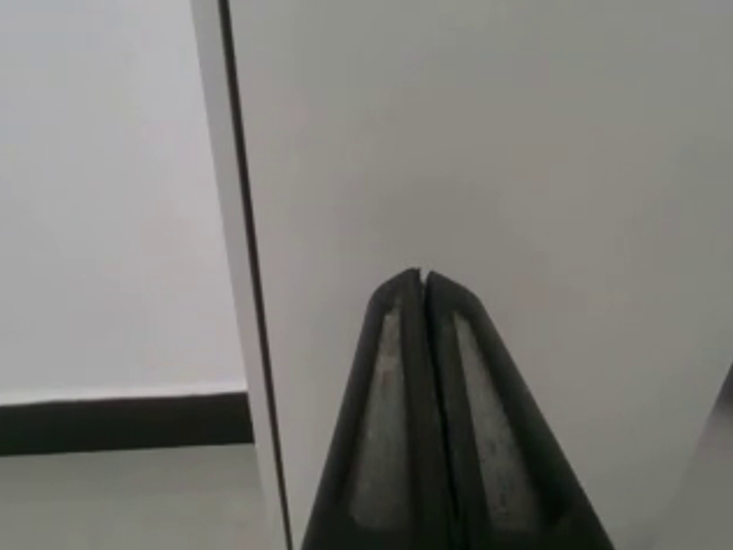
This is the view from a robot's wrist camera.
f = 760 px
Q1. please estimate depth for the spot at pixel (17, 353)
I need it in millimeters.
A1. 595 millimeters.

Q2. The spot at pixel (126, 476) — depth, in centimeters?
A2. 63.3 centimeters.

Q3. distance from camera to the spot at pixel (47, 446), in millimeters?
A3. 643 millimeters.

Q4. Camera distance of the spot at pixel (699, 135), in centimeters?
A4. 25.6 centimeters.

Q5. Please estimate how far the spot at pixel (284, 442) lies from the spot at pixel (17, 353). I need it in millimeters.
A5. 365 millimeters.

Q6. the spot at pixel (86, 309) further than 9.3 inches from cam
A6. Yes.

